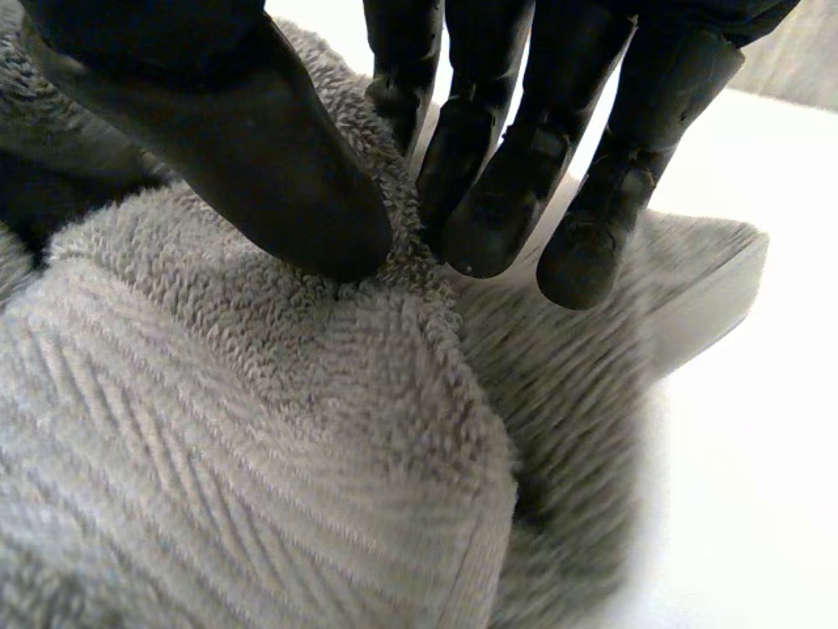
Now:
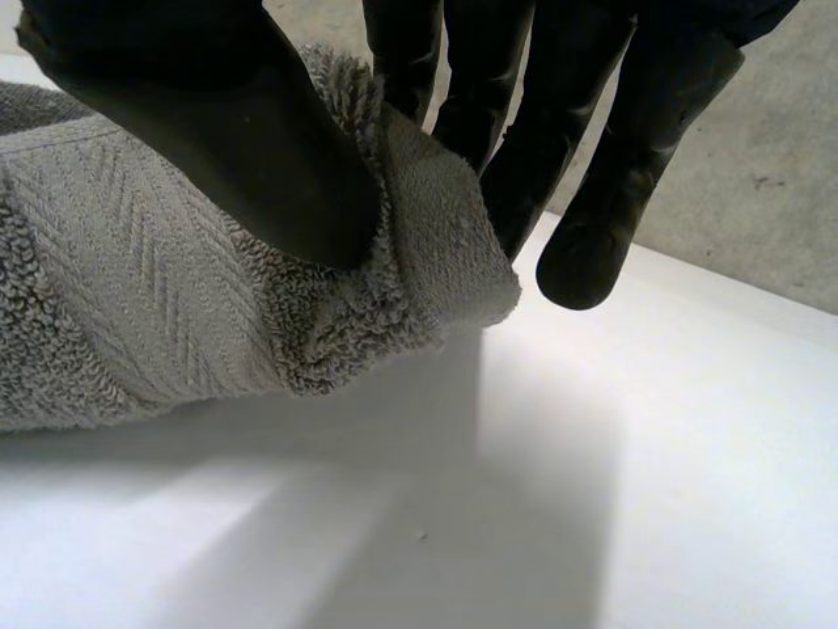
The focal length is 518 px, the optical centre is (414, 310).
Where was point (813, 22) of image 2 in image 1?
out of view
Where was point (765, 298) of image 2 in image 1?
out of view
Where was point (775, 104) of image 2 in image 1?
out of view
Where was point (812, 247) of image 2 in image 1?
out of view
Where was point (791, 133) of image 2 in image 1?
out of view
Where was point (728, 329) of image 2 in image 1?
out of view
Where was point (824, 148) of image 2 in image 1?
out of view
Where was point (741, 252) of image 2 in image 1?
out of view
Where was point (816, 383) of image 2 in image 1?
out of view
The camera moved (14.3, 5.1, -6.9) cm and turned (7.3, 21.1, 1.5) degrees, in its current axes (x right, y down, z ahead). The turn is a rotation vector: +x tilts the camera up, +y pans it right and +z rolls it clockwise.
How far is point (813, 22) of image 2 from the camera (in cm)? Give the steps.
In image 1: out of view, so can't triangulate
Depth ≈ 49.3 cm
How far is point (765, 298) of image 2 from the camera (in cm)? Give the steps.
In image 1: out of view, so can't triangulate
Depth ≈ 54.8 cm
